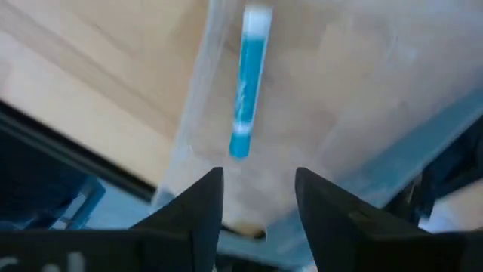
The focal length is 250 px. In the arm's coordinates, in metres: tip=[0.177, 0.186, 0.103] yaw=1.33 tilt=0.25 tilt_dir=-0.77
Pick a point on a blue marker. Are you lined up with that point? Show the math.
Blue marker: at (247, 83)
Spot straight below the gripper: (270, 86)
Offset right in the picture ≈ -0.016 m
Offset up in the picture ≈ 0.011 m
Picture right, in the arm's axes = (cos(yaw), sin(yaw)) = (cos(1.33), sin(1.33)) = (0.238, 0.971)
Picture up, in the arm's axes = (-sin(yaw), cos(yaw)) = (-0.971, 0.238)
Move = offset right × picture right + offset up × picture up = -0.016 × (0.238, 0.971) + 0.011 × (-0.971, 0.238) = (-0.014, -0.013) m
Goal = tip + move = (0.177, 0.186) + (-0.014, -0.013) = (0.163, 0.173) m
Length of the move = √((-0.014)² + (-0.013)²) = 0.019 m
Lined up (within 0.02 m)? 0.019 < 0.02, so yes
